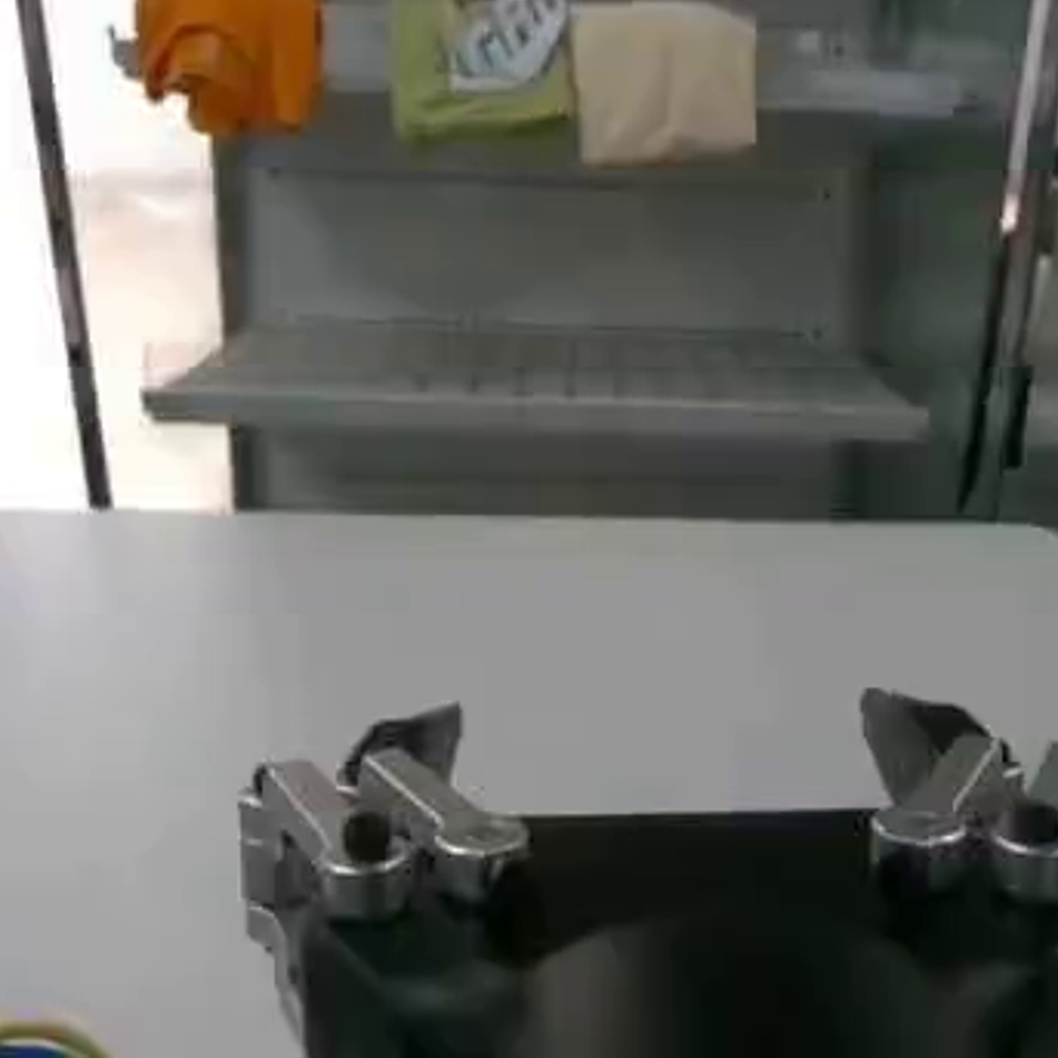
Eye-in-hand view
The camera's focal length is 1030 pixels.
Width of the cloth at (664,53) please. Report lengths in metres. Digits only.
0.183

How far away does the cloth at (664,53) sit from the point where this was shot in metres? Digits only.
1.054

